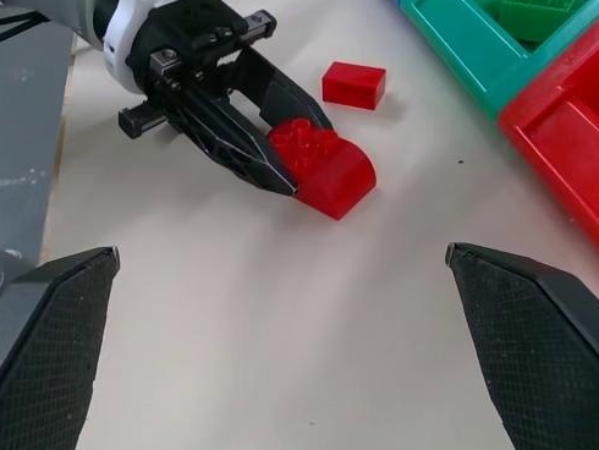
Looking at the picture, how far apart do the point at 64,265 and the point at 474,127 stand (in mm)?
230

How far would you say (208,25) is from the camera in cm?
22.2

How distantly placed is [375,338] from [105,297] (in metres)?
0.119

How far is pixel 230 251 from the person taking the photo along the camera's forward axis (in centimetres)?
21.6

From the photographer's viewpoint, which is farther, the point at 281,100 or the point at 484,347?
the point at 281,100

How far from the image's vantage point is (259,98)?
10.50 inches

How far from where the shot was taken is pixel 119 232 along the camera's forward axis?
8.93 inches

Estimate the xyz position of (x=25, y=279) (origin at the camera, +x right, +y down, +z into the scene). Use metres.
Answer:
(-0.044, 0.009, 0.074)

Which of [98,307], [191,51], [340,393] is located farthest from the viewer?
[191,51]

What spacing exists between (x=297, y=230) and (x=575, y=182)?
112mm

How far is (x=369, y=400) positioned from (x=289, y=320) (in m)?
0.043

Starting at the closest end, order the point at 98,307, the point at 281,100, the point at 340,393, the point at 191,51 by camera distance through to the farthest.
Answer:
the point at 98,307 < the point at 340,393 < the point at 191,51 < the point at 281,100

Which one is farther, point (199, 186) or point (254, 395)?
point (199, 186)

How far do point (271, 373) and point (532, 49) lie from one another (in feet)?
0.721

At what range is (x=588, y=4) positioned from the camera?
20.0 centimetres

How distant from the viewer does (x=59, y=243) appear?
22.1 cm

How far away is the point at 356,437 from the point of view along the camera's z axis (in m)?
0.162

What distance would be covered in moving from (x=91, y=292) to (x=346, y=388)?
0.376 ft

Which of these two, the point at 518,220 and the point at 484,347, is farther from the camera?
the point at 518,220

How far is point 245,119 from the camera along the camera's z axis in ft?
0.738

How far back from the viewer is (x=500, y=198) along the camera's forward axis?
8.89 inches

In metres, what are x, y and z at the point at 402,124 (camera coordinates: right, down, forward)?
(0.055, -0.054, 0.265)

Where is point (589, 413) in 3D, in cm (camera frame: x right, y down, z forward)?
(3.8, 2.5, 6.6)
